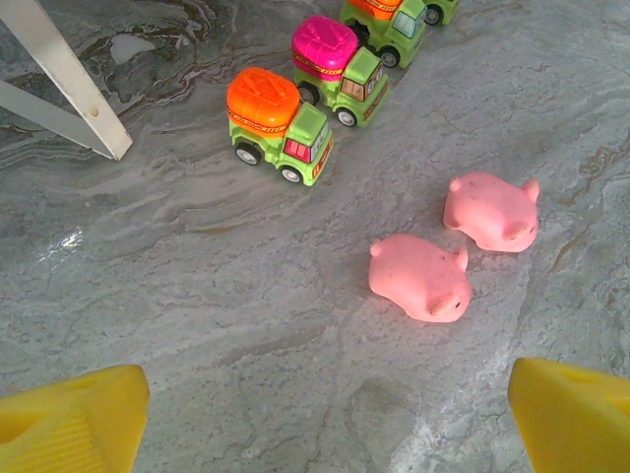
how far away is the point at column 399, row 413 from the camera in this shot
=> 0.162 m
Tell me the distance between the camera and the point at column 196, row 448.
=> 0.148 m
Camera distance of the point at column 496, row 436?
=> 0.164 m
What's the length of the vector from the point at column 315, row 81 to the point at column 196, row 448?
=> 0.170 m
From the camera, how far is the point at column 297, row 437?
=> 0.154 m
